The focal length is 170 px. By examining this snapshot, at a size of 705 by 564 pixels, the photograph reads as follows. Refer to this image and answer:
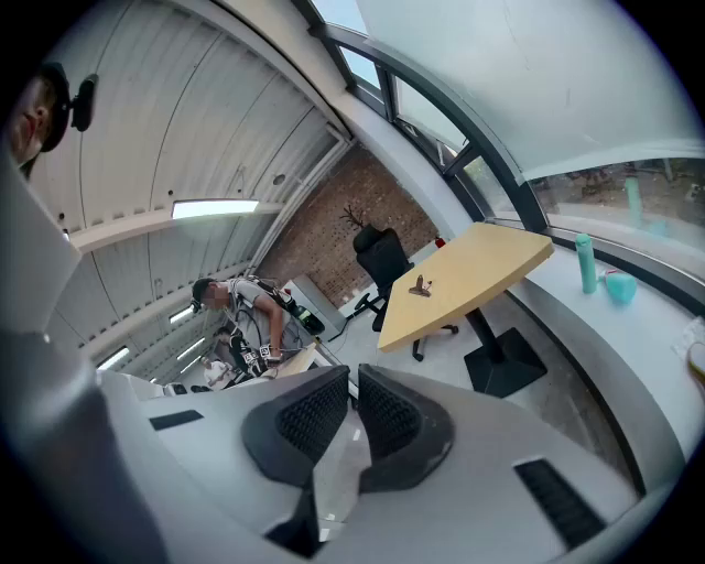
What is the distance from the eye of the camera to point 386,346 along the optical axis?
531mm

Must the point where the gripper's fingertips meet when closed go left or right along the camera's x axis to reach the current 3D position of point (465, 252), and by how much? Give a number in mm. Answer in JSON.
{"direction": "right", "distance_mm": 488}

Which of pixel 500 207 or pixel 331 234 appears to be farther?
pixel 331 234

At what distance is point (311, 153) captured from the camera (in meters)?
2.52

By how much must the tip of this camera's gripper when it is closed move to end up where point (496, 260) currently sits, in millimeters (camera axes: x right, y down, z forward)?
(451, -124, 317)

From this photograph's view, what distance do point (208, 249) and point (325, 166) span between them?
8.565 ft

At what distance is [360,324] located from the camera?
3082mm

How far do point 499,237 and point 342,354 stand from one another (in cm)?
258.1

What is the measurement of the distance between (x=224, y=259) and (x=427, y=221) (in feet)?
14.05

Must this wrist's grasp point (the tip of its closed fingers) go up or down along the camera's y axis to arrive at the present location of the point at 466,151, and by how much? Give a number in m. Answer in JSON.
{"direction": "up", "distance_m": 0.970}

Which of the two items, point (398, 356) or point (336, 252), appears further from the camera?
point (336, 252)

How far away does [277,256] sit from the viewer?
3797 mm

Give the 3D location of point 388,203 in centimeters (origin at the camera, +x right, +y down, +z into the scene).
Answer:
(63.0, -144.5, 280.7)

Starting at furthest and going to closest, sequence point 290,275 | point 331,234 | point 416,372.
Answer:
1. point 290,275
2. point 331,234
3. point 416,372

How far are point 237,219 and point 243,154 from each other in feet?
4.33

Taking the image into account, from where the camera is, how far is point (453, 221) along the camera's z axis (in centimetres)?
163.7

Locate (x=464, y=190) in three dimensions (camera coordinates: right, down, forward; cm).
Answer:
(118.9, -100.1, 145.9)

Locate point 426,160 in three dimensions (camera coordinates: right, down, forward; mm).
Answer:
(793, -1329, 1477)

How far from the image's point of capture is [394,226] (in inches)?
115.31

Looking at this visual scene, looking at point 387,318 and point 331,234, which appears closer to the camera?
point 387,318

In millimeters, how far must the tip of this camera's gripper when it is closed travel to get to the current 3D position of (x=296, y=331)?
1291

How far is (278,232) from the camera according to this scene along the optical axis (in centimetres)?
339.1

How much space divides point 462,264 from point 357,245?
1.21 meters

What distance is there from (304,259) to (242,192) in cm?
186.0

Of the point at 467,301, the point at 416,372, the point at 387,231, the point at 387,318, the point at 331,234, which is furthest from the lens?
the point at 331,234

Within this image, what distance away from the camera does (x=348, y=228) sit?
10.377 feet

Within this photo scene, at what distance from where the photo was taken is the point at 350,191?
2892 mm
